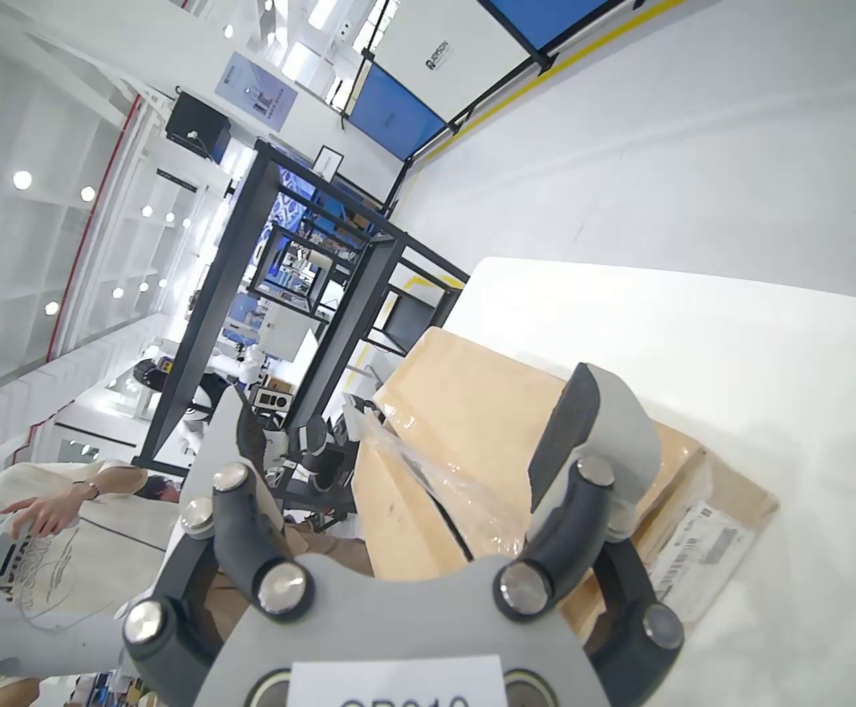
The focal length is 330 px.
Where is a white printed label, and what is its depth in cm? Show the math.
Pixel: (447, 681)
Endpoints: (290, 681), (503, 681)
Size in the image = 503 - 290 = 213 px
True size ≈ 3.0 cm
Distance from the camera = focal length · true size / size in the image = 330 · 3.0 / 213 = 4.6 cm
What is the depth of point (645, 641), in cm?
5.9
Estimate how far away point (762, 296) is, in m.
0.258
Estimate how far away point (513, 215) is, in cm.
162.5
